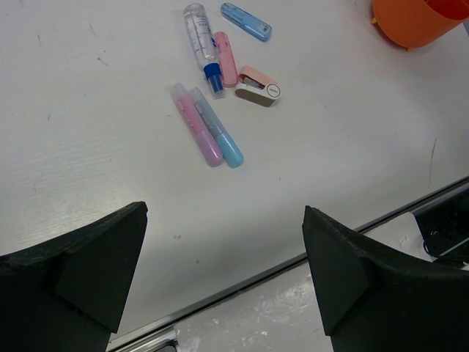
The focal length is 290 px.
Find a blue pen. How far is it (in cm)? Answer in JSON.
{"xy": [231, 153], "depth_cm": 38.2}
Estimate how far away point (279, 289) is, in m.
0.379
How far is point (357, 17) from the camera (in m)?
0.520
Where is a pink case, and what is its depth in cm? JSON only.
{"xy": [227, 60], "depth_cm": 41.1}
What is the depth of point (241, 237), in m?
0.382
